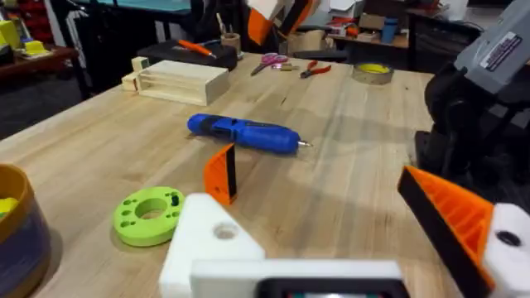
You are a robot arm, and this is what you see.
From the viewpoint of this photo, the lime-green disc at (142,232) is 34 centimeters away.
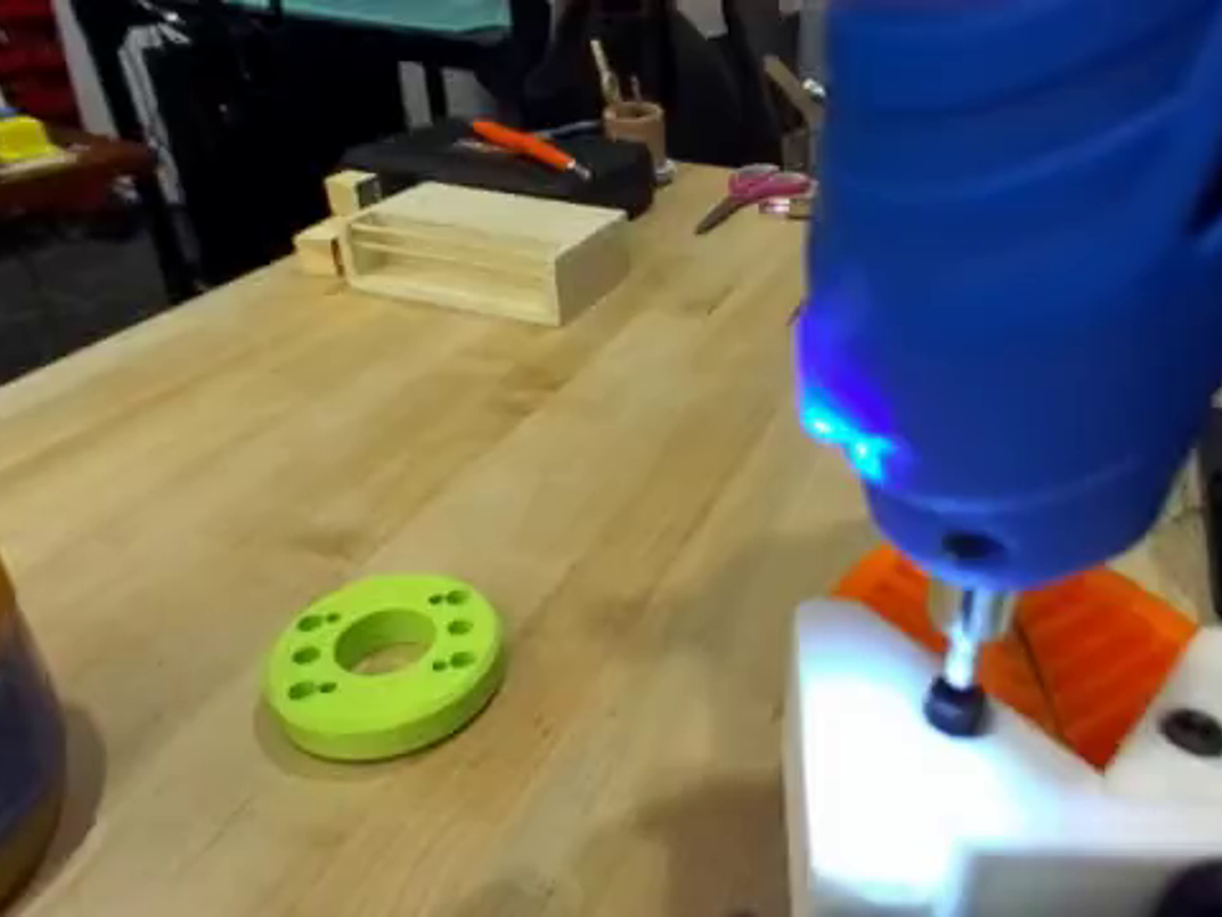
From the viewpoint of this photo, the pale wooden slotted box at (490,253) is 67 centimeters away.
